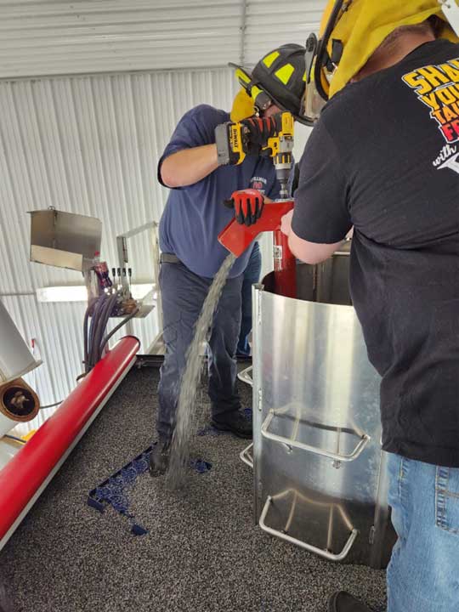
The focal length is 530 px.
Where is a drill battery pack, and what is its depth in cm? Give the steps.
Position in the image: (229, 144)
Endpoints: (228, 121), (232, 164)
Apparent size = √((232 − 228)² + (164 − 121)²) = 43 px
Real size ≈ 13.3 cm
Distance from the camera = focal length × real size / apparent size = 530 × 13.3 / 43 = 163.9 cm
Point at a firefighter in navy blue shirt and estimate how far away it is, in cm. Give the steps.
Position in the image: (204, 228)
Endpoints: (163, 473), (272, 51)
Apparent size = √((272 − 163)² + (473 − 51)²) = 436 px
Real size ≈ 162.8 cm
Distance from the camera = focal length × real size / apparent size = 530 × 162.8 / 436 = 197.9 cm
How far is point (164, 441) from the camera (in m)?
2.030
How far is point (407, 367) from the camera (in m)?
1.033
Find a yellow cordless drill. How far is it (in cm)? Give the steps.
Position in the image: (272, 149)
Endpoints: (215, 137), (291, 155)
Apparent size = √((291 − 215)² + (155 − 137)²) = 78 px
Real size ≈ 24.4 cm
Distance from the camera = focal length × real size / apparent size = 530 × 24.4 / 78 = 165.8 cm
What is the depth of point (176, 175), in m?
1.813
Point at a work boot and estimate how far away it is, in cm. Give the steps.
Position in the image: (346, 603)
Endpoints: (328, 600), (371, 609)
Apparent size = √((371 − 328)² + (609 − 600)²) = 44 px
Real size ≈ 11.9 cm
Distance from the camera = focal length × real size / apparent size = 530 × 11.9 / 44 = 143.3 cm
